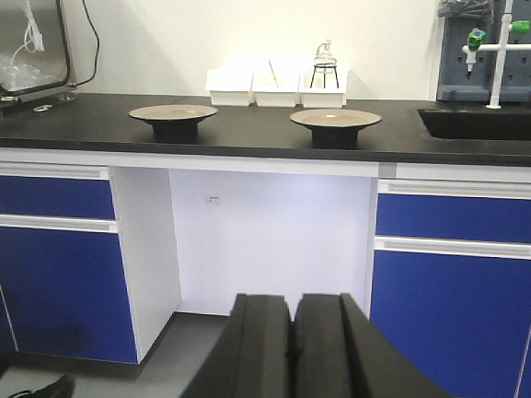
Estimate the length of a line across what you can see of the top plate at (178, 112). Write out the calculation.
Physical size ~ 22.0 cm
Opposite edges: (129, 114), (216, 112)
Apparent size = sqrt((216 - 129)**2 + (114 - 112)**2) = 87 px
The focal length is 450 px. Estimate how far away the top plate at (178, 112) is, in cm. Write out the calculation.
Distance from the camera = focal length * physical size / apparent size = 450 * 22.0 / 87 = 113.8 cm
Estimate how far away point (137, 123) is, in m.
1.291
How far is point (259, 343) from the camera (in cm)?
8.9
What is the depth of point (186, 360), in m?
1.481
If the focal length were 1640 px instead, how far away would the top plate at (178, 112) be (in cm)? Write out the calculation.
Distance from the camera = focal length * physical size / apparent size = 1640 * 22.0 / 87 = 414.7 cm
